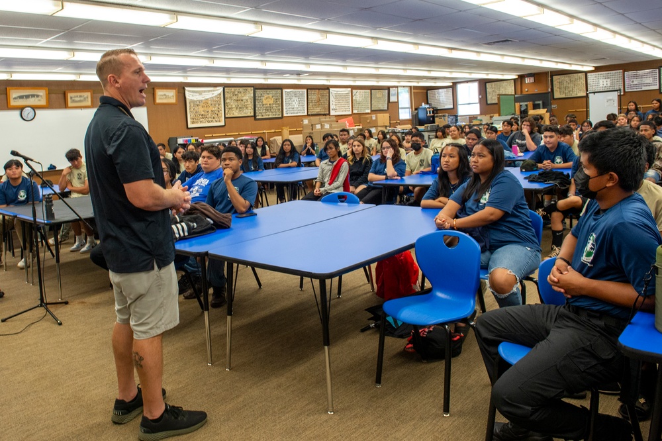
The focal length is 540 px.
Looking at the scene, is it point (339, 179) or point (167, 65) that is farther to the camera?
point (167, 65)

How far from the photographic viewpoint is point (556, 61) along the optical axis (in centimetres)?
1494

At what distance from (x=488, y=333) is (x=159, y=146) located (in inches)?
368

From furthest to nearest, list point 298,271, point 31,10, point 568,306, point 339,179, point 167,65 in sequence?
point 167,65 > point 339,179 > point 31,10 > point 298,271 > point 568,306

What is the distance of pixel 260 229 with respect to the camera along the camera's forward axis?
366cm

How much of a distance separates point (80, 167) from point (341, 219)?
15.4 ft

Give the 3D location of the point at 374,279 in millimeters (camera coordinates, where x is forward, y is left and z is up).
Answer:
(4641, -374, -505)

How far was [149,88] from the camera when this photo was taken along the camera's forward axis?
1262 cm

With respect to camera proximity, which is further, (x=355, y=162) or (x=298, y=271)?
(x=355, y=162)

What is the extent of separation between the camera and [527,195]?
5.87m

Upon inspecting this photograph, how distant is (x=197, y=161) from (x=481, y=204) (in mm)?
3247

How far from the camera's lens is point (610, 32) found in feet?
33.2

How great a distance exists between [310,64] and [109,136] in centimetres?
963

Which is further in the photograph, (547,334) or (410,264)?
(410,264)

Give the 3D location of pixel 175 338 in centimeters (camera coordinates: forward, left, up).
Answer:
(363, 105, -80)

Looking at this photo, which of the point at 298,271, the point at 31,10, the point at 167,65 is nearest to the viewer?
the point at 298,271

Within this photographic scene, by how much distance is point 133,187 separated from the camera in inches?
83.0

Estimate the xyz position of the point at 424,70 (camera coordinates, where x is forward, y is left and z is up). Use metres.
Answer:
(14.65, -2.53, 4.08)

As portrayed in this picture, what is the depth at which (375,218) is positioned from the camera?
12.5 ft

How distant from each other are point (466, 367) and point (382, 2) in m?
4.59

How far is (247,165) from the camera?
9.48 m

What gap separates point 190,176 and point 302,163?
15.0 feet

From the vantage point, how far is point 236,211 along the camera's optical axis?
4.35 metres
